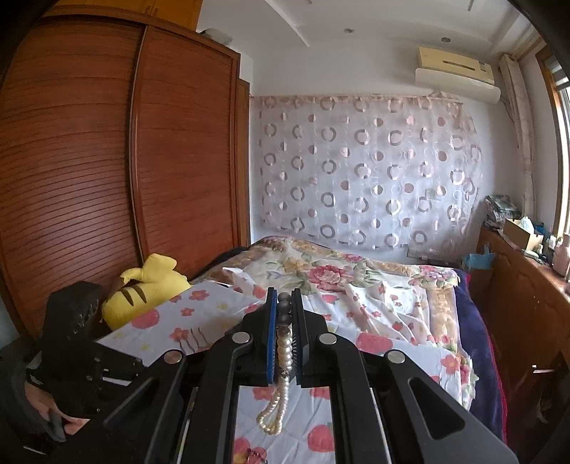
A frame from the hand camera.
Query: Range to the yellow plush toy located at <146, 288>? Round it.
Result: Around 0.70 meters.
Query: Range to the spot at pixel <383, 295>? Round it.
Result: Around 0.94 meters.
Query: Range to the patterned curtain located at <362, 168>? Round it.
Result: Around 1.86 meters.
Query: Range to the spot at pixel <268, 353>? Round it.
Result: Around 0.08 meters.
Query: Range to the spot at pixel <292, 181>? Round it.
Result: Around 2.20 meters.
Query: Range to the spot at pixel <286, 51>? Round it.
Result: Around 1.76 meters.
